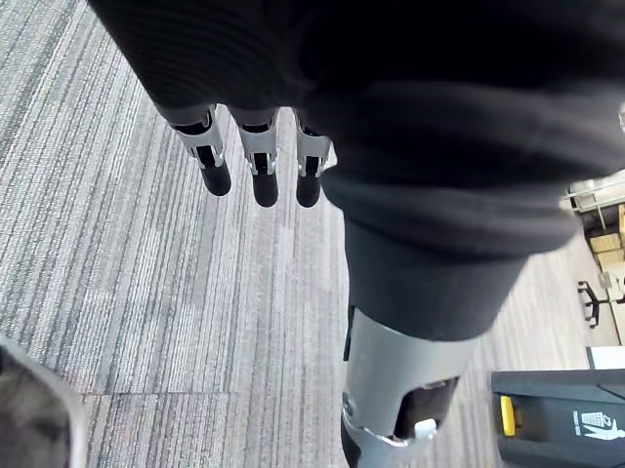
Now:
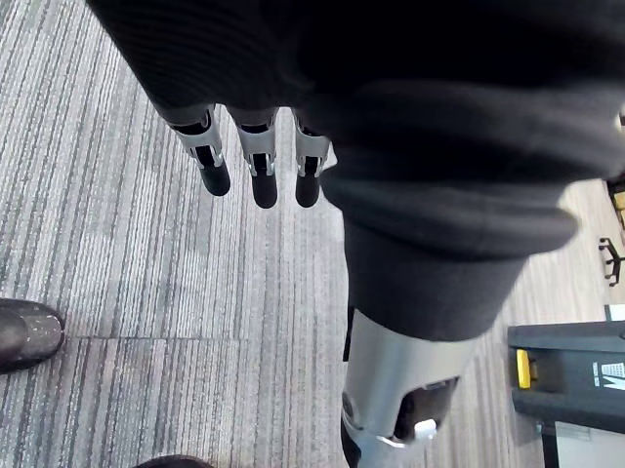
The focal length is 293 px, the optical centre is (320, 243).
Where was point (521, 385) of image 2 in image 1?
[506, 433]
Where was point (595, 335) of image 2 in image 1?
[574, 384]
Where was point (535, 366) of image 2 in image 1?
[519, 412]
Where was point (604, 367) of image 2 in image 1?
[583, 415]
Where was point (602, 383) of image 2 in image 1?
[582, 432]
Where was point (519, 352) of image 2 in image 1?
[502, 398]
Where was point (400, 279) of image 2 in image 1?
on the gripper
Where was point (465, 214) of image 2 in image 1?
on the gripper
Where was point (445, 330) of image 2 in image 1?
on the gripper
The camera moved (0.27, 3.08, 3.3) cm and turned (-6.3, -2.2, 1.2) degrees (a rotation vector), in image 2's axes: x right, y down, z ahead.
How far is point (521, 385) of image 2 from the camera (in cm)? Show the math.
Match in image 1: (506, 433)
Lens distortion: small
With the camera's turn undone = (506, 433) rotated by (6.3, 2.2, -1.2) degrees = (514, 390)
Disparity in x = 514 - 521 = -7 px, too small to triangulate
Depth by eye ≈ 84.9 cm
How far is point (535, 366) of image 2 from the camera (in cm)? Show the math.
Match in image 1: (519, 412)
Lens distortion: small
With the camera's turn undone = (519, 412) rotated by (6.3, 2.2, -1.2) degrees = (527, 371)
Disparity in x = 527 - 535 = -8 px, too small to triangulate
Depth by eye ≈ 91.5 cm
